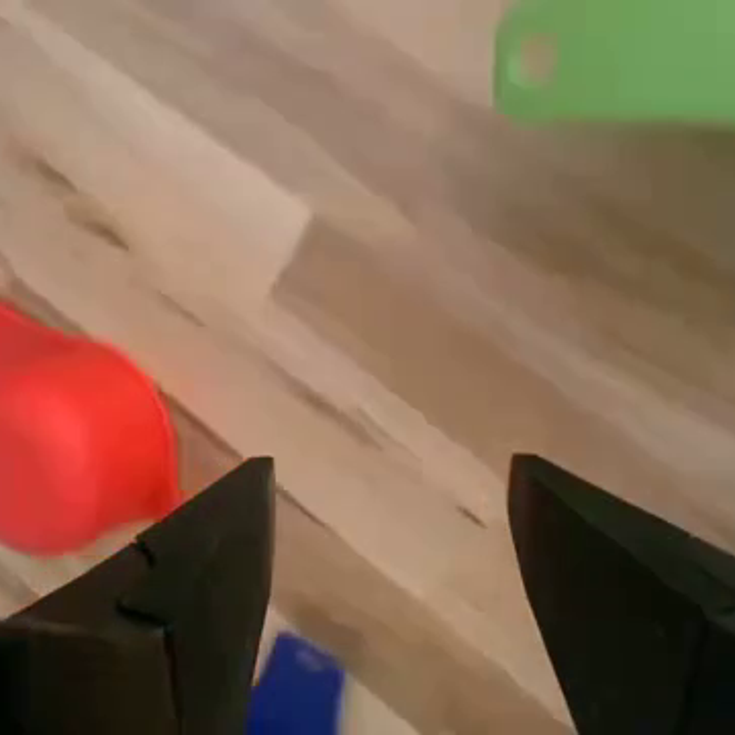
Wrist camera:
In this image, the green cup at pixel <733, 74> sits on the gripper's right.
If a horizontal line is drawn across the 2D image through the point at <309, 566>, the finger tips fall above it.
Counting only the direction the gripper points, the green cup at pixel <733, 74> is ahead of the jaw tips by 0.05 m.
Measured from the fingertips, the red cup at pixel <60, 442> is 0.15 m away.
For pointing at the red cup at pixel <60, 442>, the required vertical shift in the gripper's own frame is down.
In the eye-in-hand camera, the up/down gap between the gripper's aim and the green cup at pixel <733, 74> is 0.06 m up.
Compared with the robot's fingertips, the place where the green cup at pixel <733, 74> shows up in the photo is higher.
